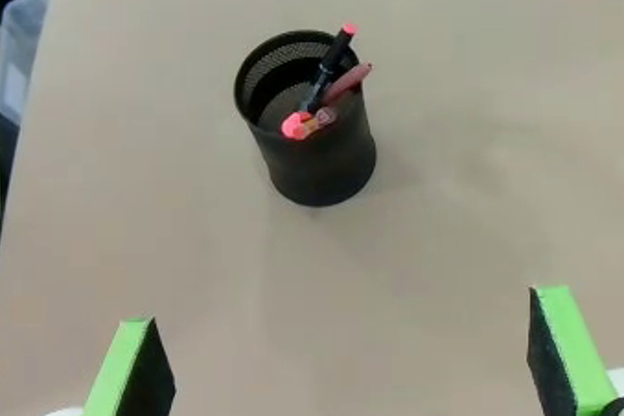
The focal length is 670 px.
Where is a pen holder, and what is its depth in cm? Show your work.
Pixel: (319, 170)
Opposite edges: (271, 39), (345, 199)
Size in the image = sqrt((345 - 271)^2 + (199 - 39)^2) = 176 px
Actual size ≈ 12.4 cm
Depth = focal length * actual size / size in the image = 670 * 12.4 / 176 = 47.2 cm
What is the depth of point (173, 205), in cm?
50.0
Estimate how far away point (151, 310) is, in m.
0.457
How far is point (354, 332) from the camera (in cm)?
43.2
